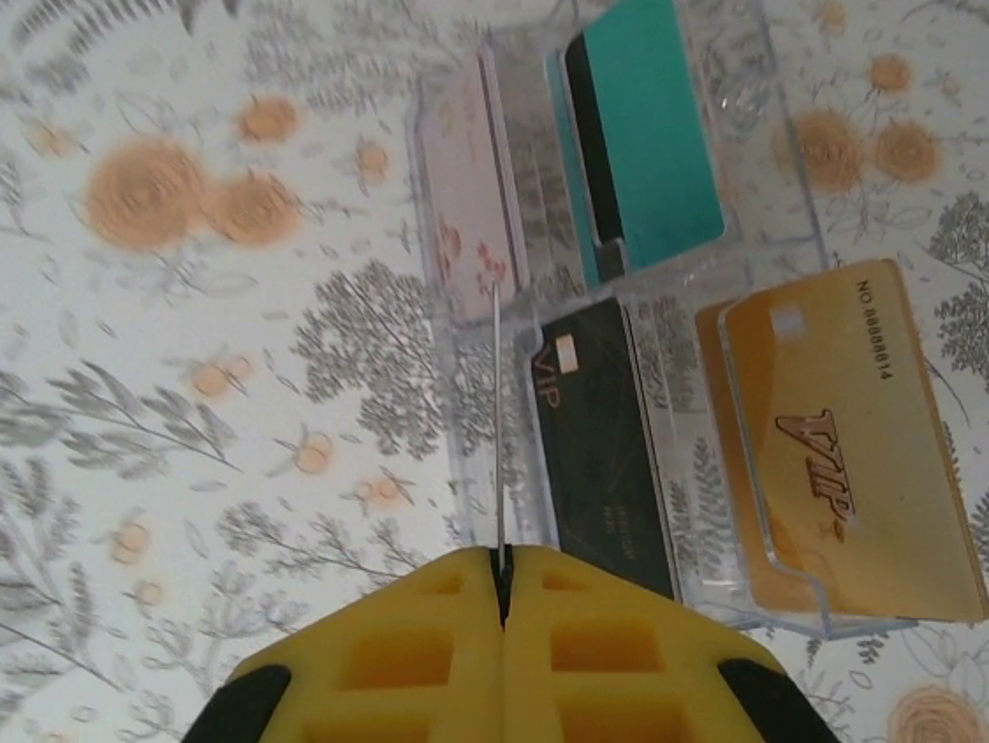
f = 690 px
Q1. Estimate the actual length of the thin credit card seen at (826, 379). Measure in millimeters.
A1. 86 mm

Q2. hey which is further back, the black card seen at (590, 419) or the thin credit card seen at (826, 379)
A2. The black card

Q3. How wide must the gripper open to fit around the thin credit card seen at (826, 379)? Measure in millimeters.
A3. 55 mm

